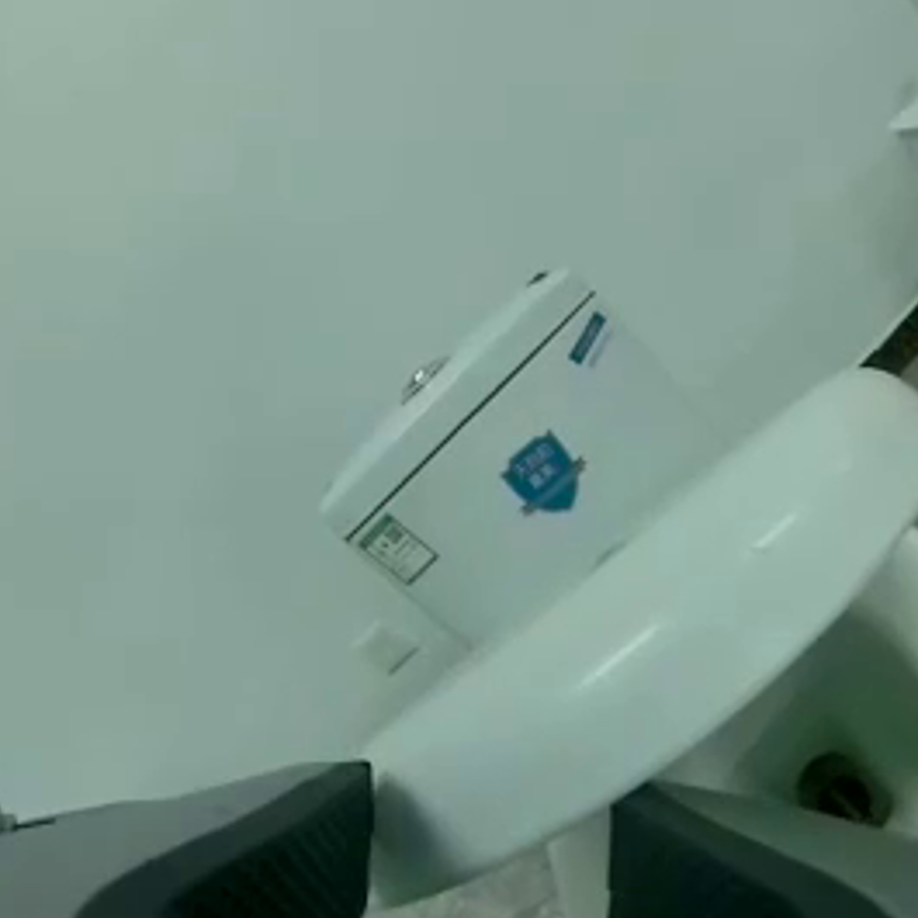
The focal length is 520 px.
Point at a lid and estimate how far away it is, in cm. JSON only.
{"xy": [469, 375], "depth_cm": 44.4}
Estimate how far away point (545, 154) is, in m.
0.73
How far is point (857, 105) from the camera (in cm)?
75.1
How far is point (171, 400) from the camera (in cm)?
76.2
